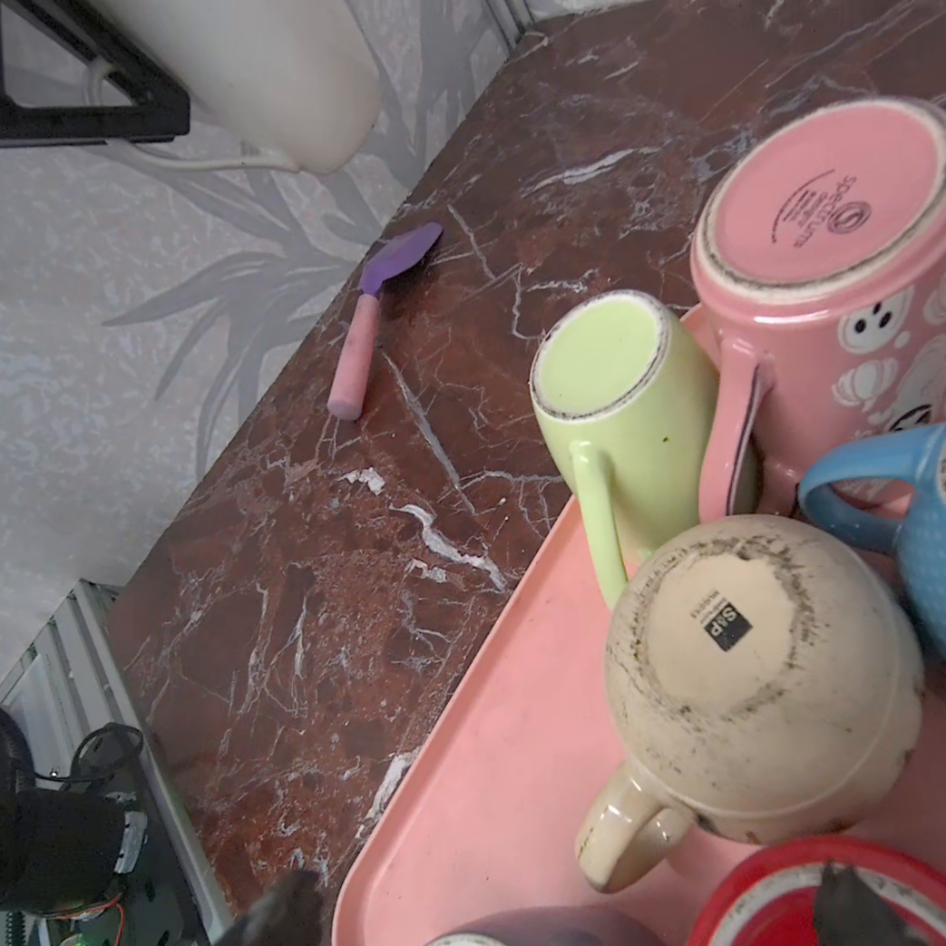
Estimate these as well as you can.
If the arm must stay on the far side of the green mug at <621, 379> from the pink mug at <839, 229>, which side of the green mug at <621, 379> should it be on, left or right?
Left
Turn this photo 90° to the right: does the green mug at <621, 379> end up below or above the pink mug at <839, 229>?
Above
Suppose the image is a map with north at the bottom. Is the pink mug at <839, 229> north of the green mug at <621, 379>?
No
